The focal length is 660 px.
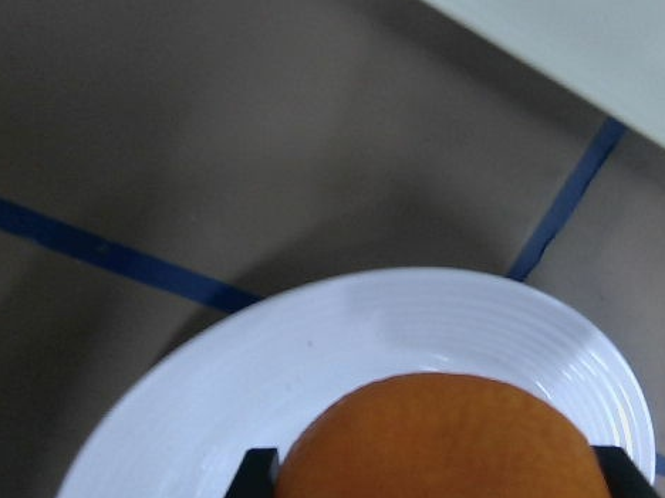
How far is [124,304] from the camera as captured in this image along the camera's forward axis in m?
0.216

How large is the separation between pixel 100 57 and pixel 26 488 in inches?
5.87

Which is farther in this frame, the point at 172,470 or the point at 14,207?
the point at 172,470

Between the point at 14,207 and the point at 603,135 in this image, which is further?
the point at 603,135

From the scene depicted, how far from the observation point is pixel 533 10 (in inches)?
8.09

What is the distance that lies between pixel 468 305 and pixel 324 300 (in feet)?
0.163

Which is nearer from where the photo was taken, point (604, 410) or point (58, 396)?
point (58, 396)

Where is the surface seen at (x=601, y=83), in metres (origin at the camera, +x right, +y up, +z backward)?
(0.093, 0.058, -0.221)

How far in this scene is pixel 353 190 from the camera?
217 mm

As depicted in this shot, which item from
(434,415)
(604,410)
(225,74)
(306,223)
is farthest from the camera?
(604,410)

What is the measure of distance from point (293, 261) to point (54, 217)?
7.4 centimetres

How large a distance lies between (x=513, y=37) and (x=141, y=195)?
12.8 centimetres

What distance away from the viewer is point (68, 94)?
0.190 meters

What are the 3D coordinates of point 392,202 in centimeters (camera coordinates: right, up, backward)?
(2.0, 1.6, -22.1)

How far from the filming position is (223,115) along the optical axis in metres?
0.201

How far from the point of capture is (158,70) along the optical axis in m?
0.193

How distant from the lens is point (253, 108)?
20.2cm

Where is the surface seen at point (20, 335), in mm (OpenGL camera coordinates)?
(-97, -27, -213)

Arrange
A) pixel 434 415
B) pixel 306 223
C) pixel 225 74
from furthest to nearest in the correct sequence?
pixel 306 223
pixel 225 74
pixel 434 415

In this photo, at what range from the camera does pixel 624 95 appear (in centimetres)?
22.5

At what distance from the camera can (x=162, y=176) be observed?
0.669 ft

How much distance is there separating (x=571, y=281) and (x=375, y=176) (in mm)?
94

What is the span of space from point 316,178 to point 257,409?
8.3 centimetres
